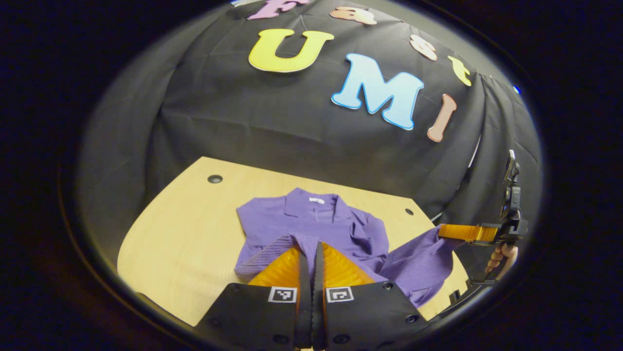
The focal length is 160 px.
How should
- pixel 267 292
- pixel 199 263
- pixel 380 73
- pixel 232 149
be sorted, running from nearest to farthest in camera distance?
pixel 267 292 → pixel 199 263 → pixel 380 73 → pixel 232 149

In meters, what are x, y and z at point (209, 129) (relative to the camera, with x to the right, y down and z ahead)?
(-0.500, -0.276, 0.615)

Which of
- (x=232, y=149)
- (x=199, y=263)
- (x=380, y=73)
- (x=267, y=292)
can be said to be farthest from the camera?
(x=232, y=149)

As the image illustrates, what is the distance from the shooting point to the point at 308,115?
23.32 inches

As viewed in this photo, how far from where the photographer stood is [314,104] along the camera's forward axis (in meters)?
0.569

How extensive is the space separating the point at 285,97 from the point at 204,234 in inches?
24.22

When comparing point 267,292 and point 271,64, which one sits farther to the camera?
point 271,64

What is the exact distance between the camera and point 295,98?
558mm

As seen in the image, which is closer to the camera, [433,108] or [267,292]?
[267,292]

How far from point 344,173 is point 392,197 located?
0.321m

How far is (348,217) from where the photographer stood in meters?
0.486

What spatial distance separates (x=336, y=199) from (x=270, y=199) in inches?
9.59

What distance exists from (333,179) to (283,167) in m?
0.254

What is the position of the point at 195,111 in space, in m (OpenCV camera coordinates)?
(-0.587, -0.390, 0.561)

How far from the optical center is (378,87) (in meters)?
0.513

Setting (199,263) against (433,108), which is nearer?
(199,263)

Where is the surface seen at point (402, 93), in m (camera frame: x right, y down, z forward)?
(0.413, -0.435, 0.514)

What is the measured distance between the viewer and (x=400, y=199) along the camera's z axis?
0.784 metres

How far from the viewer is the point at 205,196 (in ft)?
1.371

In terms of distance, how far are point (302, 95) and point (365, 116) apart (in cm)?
28.1

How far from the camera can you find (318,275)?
85 mm

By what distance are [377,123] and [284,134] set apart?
411mm

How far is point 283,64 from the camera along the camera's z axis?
48.8 cm
